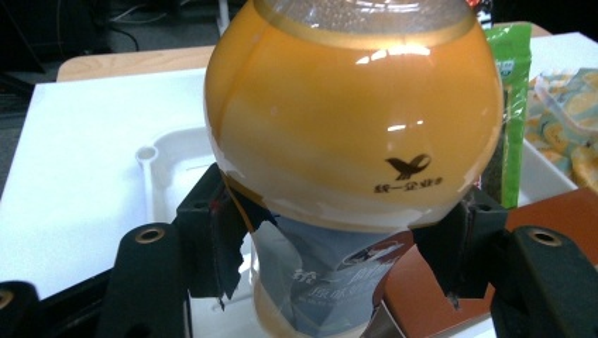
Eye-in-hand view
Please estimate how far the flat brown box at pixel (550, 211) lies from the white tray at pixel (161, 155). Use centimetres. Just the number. 27.8
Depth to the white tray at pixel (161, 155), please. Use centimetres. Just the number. 24.0
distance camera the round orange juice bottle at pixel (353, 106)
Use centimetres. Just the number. 5.5
